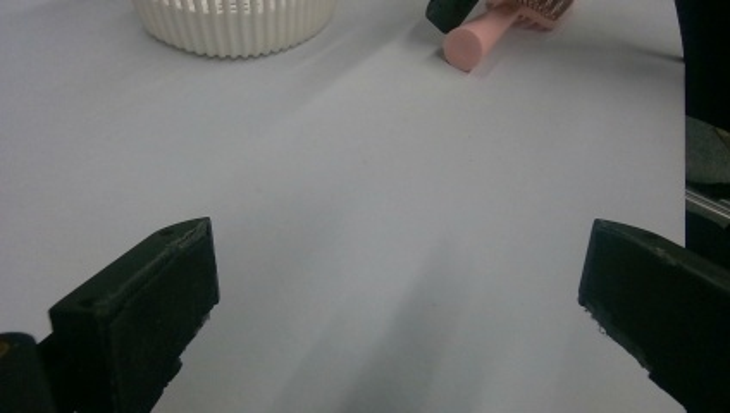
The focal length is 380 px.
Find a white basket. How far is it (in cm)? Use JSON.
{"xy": [214, 28], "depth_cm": 22.5}
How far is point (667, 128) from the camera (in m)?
0.28
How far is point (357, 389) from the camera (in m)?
0.14
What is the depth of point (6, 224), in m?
0.16
